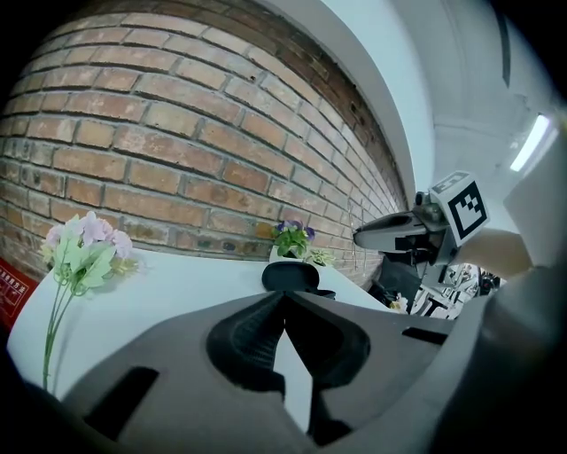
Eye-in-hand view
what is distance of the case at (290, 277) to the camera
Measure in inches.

Looks like 12.4 in.

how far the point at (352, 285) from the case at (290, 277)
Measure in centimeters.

I'd say 29.3 cm.

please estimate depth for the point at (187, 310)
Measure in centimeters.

The camera is 15.5 cm from the point at (187, 310).

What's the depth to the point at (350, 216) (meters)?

Roughly 0.587 m.

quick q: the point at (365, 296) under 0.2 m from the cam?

no

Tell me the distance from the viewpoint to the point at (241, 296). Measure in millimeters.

234 mm.

